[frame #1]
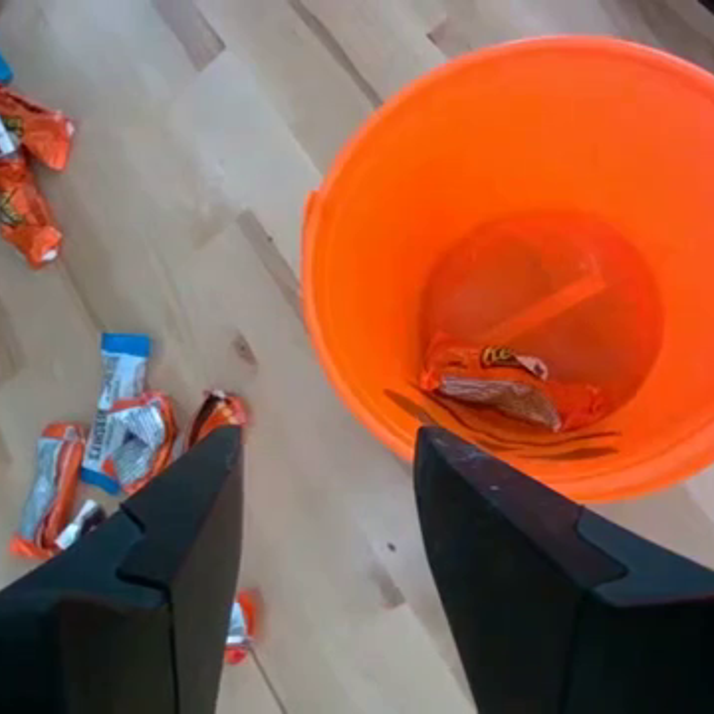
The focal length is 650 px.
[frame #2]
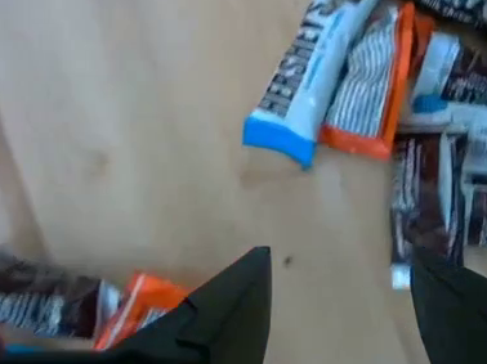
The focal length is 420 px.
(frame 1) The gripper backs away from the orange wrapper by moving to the right.
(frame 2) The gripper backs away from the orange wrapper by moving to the left.
